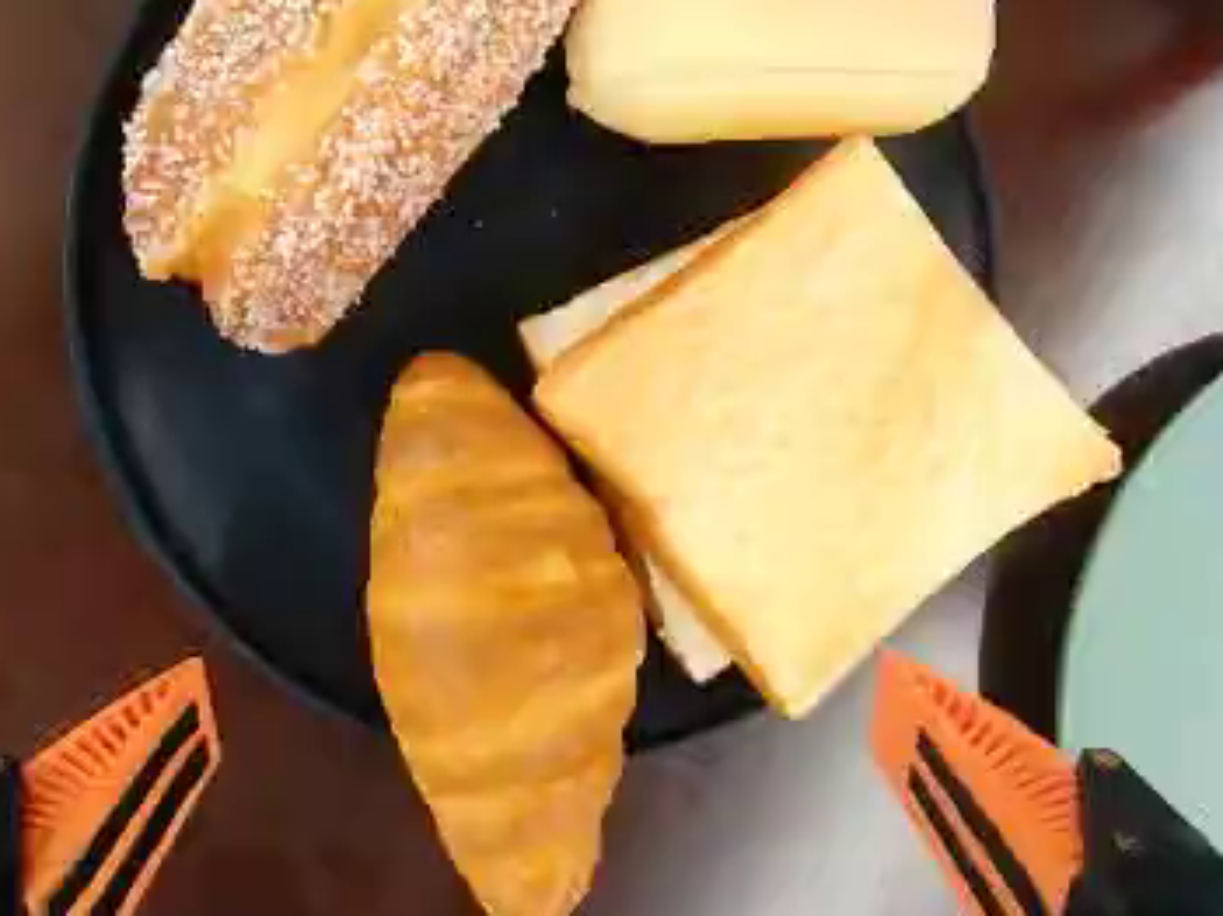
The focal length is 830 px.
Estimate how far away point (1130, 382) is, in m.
0.28
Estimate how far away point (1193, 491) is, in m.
0.28
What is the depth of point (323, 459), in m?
0.22
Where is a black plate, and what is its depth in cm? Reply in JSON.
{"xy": [235, 449], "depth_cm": 21.5}
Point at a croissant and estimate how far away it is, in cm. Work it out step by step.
Location: (504, 606)
Edges: (372, 645), (644, 645)
Size in the image = 644 - 372 = 272 px
Real size ≈ 6.4 cm
Depth = focal length × real size / size in the image = 830 × 6.4 / 272 = 19.5 cm
